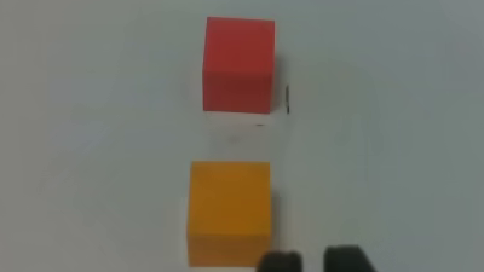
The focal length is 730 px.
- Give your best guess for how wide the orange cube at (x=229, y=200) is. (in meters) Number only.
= 0.039
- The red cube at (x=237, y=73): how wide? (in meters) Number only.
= 0.039
